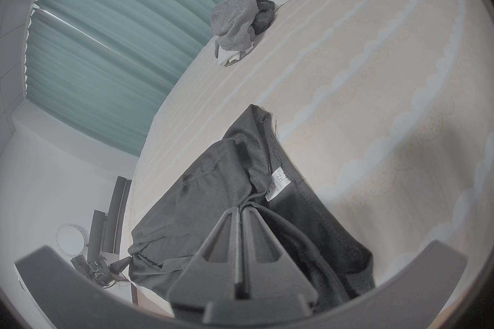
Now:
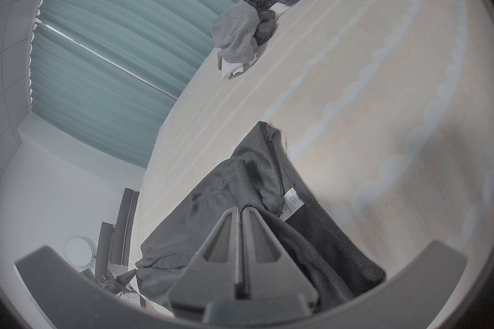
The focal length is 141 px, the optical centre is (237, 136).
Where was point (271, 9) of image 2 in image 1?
[271, 0]
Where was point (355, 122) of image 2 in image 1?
[343, 106]
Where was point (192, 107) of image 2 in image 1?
[187, 94]
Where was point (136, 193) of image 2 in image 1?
[129, 181]
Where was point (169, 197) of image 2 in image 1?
[161, 182]
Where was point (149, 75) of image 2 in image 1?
[145, 63]
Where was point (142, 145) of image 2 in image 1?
[136, 134]
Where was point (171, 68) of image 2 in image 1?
[168, 56]
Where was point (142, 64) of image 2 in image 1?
[138, 51]
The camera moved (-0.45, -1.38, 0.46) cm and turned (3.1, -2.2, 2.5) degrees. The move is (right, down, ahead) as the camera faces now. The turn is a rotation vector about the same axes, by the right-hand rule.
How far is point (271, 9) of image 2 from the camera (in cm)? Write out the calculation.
In image 1: (271, 0)
Lens distortion: too large to triangulate
Depth: about 33.4 cm
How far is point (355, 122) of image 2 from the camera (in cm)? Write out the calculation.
In image 1: (343, 106)
Lens distortion: too large to triangulate
Depth: about 10.3 cm
